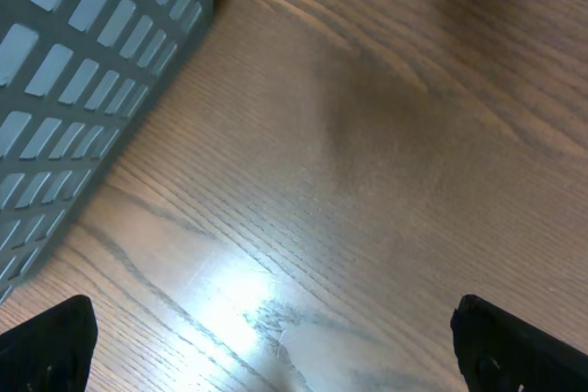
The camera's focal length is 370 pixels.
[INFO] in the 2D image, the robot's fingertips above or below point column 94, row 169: below
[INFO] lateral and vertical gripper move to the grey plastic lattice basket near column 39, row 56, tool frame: left by 9.9 centimeters, up by 5.2 centimeters
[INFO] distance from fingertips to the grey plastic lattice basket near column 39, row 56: 14.8 centimeters
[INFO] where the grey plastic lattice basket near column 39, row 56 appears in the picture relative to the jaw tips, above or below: above
